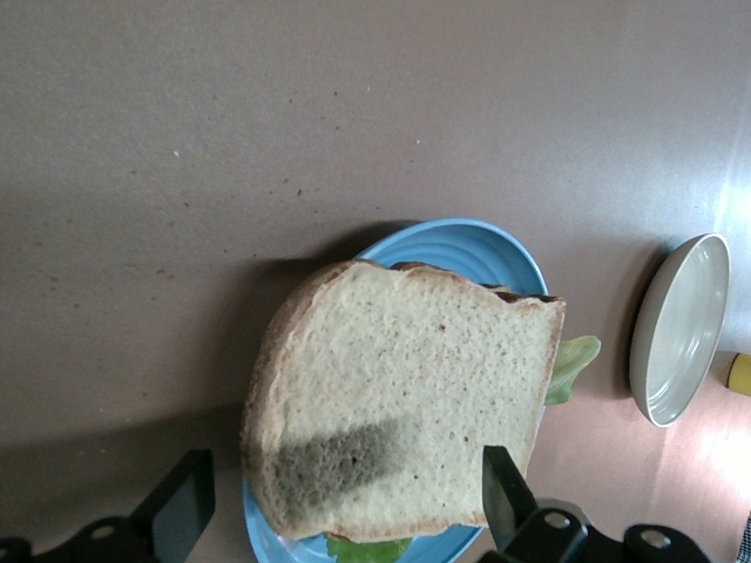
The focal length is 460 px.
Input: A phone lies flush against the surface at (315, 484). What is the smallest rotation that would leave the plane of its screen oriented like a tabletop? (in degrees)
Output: 10°
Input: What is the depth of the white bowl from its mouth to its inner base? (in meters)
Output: 0.021m
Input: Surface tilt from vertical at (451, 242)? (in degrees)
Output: 53°
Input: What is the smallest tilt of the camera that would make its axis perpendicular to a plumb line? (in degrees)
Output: 50°
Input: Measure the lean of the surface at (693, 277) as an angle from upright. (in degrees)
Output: 79°
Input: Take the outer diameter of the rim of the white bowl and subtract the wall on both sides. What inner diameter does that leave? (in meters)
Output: 0.194m
